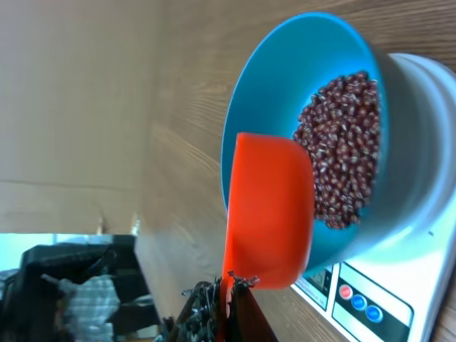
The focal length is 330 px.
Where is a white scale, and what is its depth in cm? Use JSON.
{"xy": [379, 304], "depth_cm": 23.3}
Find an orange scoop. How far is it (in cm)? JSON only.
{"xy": [269, 226], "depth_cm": 11.2}
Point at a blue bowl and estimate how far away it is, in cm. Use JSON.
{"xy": [315, 49], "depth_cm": 22.9}
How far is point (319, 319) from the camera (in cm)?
31.3
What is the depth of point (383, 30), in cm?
26.7
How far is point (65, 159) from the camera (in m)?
0.913
